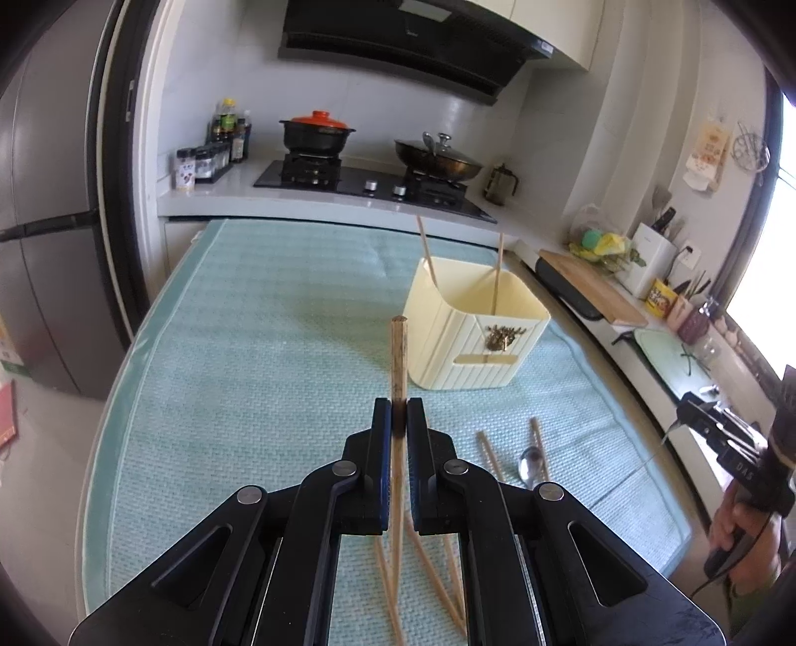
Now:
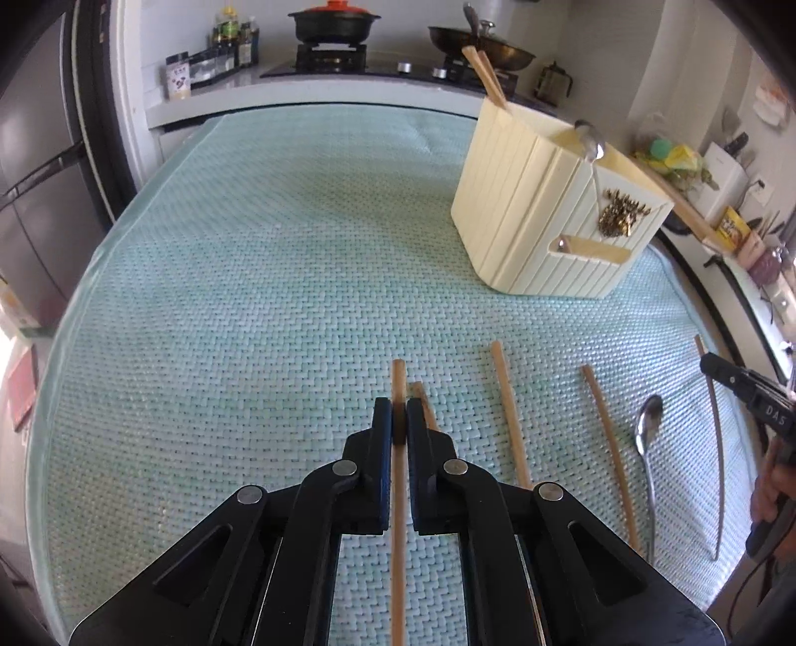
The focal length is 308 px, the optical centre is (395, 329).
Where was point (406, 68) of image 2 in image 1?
[372, 187]
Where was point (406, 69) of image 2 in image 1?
[372, 187]
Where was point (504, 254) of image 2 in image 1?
[425, 367]
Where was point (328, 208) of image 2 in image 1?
[315, 330]
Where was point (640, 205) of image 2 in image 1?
[515, 329]
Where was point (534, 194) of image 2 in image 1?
[440, 334]
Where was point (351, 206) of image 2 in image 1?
[331, 329]
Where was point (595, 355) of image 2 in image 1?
[490, 425]
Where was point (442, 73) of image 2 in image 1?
[401, 191]
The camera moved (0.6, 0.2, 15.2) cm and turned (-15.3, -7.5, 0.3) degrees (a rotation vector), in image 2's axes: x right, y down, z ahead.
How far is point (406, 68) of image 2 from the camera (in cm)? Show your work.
Same point in image 1: (372, 187)
Lens distortion: too large to triangulate
Depth by eye: about 53.1 cm
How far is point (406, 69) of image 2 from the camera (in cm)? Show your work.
Same point in image 1: (372, 187)
Lens distortion: too large to triangulate
Depth by eye: about 53.3 cm
